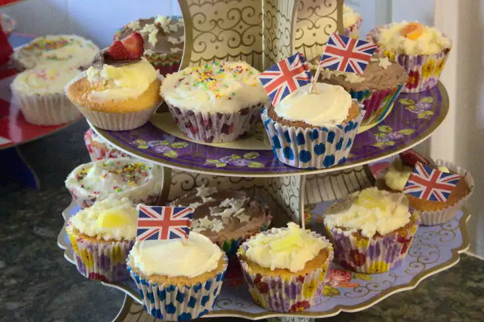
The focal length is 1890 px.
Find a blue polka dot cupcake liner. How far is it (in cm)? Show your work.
Position in the image: (311, 143)
Edge pixels: (272, 143), (355, 138)
Apparent size = sqrt((355 - 272)^2 + (143 - 138)^2) = 83 px
Real size ≈ 5.1 cm
Depth = focal length * real size / apparent size = 1890 * 5.1 / 83 = 116.1 cm
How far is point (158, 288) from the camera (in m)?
1.171
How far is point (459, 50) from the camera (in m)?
1.344
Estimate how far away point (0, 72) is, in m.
1.608
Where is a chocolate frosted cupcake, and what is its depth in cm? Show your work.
Position in the image: (226, 215)
Edge pixels: (167, 203), (269, 225)
Apparent size = sqrt((269 - 167)^2 + (225 - 203)^2) = 104 px
Real size ≈ 6.9 cm
Depth = focal length * real size / apparent size = 1890 * 6.9 / 104 = 125.4 cm
